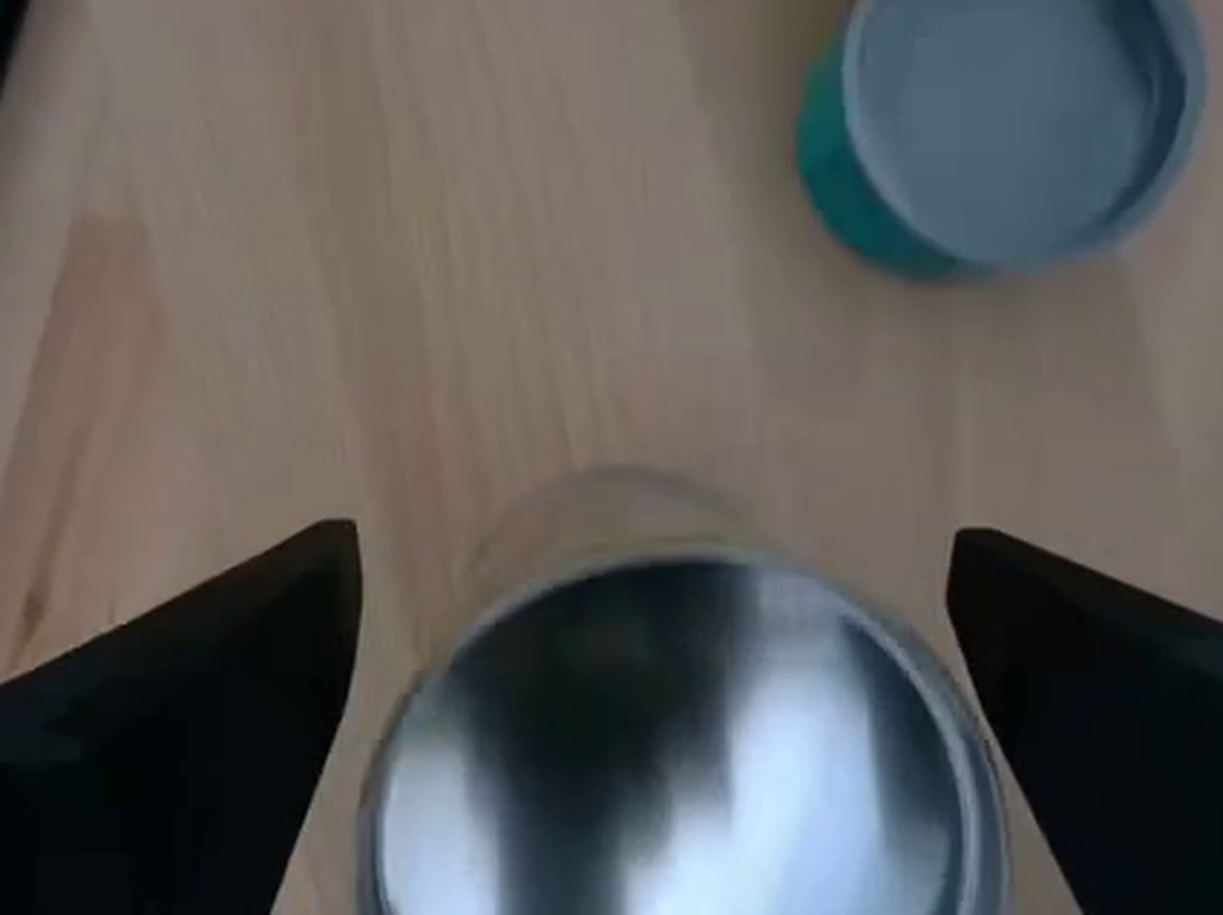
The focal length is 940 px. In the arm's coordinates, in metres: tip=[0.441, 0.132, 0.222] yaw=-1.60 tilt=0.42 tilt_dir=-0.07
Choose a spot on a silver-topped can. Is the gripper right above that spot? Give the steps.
Silver-topped can: pixel (692, 749)
Where the gripper would land: (679, 577)
Gap right in the image ≈ -0.001 m
Gap up in the image ≈ -0.015 m
Image right, in the arm's axes = (cos(yaw), sin(yaw)) = (cos(-1.60), sin(-1.60)) = (-0.029, -1.000)
Image up, in the arm's axes = (-sin(yaw), cos(yaw)) = (1.000, -0.029)
Move = gap right · image right + gap up · image up = -0.001 · (-0.029, -1.000) + (-0.015) · (1.000, -0.029) = (-0.015, 0.001) m
Target = tip + move = (0.441, 0.132) + (-0.015, 0.001) = (0.426, 0.133) m
Distance to move = √((-0.015)² + 0.001²) = 0.015 m
Lined up (within 0.02 m)? 0.015 < 0.02, so yes
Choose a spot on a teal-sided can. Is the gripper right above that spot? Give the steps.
Teal-sided can: pixel (1005, 87)
Where the gripper would land: (679, 577)
Gap right in the image ≈ 0.066 m
Gap up in the image ≈ 0.082 m
Image right, in the arm's axes = (cos(yaw), sin(yaw)) = (cos(-1.60), sin(-1.60)) = (-0.029, -1.000)
Image up, in the arm's axes = (-sin(yaw), cos(yaw)) = (1.000, -0.029)
Move = gap right · image right + gap up · image up = 0.066 · (-0.029, -1.000) + 0.082 · (1.000, -0.029) = (0.080, -0.068) m
Target = tip + move = (0.441, 0.132) + (0.080, -0.068) = (0.521, 0.064) m
Distance to move = √(0.080² + (-0.068)²) = 0.105 m
Lined up (within 0.02 m)? 0.105 ≥ 0.02, so no
